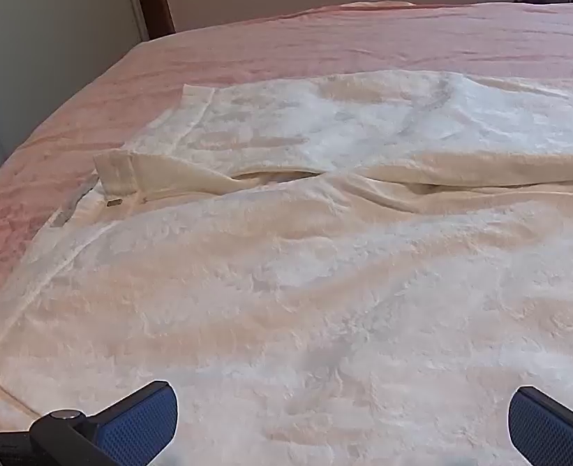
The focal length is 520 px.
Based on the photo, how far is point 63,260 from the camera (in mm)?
295

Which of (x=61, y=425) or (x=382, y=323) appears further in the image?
(x=382, y=323)

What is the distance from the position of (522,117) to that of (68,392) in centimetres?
35.9

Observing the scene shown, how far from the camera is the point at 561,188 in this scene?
0.295 meters

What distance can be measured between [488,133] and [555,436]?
0.275 meters

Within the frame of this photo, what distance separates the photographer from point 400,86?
0.436 meters

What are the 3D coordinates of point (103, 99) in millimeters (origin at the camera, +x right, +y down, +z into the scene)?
(-204, -148, 541)

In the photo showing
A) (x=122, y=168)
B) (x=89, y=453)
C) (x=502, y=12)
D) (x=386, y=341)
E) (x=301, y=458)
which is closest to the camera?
(x=89, y=453)

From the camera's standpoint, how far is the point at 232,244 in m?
0.290

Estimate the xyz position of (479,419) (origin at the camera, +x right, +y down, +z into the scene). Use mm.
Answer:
(73, 72, 182)

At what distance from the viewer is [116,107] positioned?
0.510 meters

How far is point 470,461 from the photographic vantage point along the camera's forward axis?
16.7 cm

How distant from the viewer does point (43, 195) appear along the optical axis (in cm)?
38.7

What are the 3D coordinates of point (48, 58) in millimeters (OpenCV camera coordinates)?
(-567, -411, 1092)

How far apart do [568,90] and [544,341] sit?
0.296 metres

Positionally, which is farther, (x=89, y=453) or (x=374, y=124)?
(x=374, y=124)

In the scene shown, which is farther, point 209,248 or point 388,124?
point 388,124

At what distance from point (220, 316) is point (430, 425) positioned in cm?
11.5

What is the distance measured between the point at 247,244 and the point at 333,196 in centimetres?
5.6

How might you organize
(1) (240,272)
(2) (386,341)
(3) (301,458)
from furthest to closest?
(1) (240,272) → (2) (386,341) → (3) (301,458)

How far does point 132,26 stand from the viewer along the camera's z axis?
145.5 cm

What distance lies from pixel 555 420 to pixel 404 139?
0.271 metres

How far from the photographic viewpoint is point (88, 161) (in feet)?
1.383
